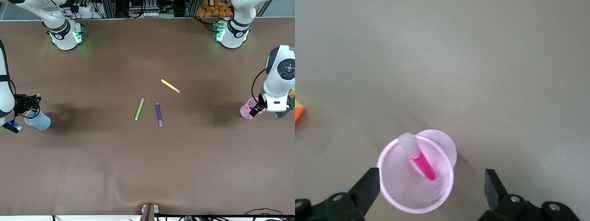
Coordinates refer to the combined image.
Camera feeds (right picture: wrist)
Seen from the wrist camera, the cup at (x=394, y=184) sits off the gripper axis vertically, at 4 centimetres down.
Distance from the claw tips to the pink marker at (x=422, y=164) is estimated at 7 centimetres.
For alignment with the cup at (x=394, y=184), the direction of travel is left.
